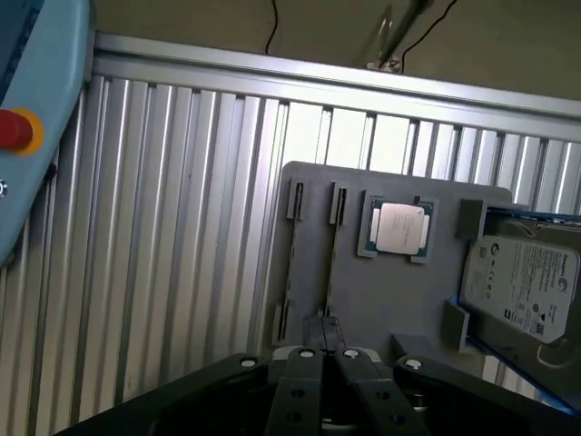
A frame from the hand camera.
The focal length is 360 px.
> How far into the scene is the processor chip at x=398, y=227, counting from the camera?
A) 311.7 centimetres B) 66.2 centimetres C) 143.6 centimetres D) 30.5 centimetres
D) 30.5 centimetres
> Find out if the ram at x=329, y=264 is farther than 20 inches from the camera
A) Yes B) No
B) No
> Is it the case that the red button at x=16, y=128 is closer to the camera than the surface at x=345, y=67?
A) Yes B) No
A) Yes
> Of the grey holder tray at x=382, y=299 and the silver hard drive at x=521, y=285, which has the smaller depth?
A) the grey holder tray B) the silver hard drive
B) the silver hard drive
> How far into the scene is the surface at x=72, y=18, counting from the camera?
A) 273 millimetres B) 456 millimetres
A) 273 millimetres
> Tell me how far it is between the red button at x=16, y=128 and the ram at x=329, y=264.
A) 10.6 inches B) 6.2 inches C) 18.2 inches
A) 10.6 inches
